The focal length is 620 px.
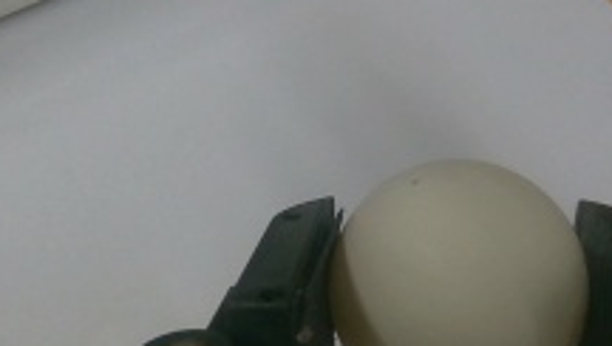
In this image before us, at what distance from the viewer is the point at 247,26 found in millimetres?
324

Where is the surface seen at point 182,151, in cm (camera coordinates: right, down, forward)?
(-5.5, -0.9, 29.4)

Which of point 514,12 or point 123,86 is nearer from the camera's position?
point 123,86

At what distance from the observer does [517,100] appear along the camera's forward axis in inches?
12.15

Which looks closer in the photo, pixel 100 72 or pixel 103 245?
pixel 103 245

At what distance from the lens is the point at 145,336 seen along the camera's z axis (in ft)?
0.847

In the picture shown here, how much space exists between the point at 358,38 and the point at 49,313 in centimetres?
19.2

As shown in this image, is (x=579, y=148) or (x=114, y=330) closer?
(x=114, y=330)

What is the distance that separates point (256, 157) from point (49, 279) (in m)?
0.101

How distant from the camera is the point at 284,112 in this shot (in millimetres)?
304

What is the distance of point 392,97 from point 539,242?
229mm

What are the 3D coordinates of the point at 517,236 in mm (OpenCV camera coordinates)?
(30, 9, 84)

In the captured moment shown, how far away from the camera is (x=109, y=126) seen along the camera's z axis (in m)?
0.300

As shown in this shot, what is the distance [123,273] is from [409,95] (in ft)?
0.516

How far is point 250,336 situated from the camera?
2.99 inches

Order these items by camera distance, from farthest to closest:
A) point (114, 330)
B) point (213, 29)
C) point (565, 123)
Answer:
point (213, 29) → point (565, 123) → point (114, 330)

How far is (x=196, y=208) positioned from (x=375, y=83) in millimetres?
107

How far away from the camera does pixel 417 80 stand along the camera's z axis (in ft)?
1.026

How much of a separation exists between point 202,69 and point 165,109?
2.7cm

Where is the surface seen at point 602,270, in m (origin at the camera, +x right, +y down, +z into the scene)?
(0.043, 0.014, 0.084)

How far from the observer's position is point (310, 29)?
0.324 metres

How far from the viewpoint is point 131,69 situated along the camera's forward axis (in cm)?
31.2

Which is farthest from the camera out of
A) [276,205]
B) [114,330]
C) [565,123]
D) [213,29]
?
[213,29]
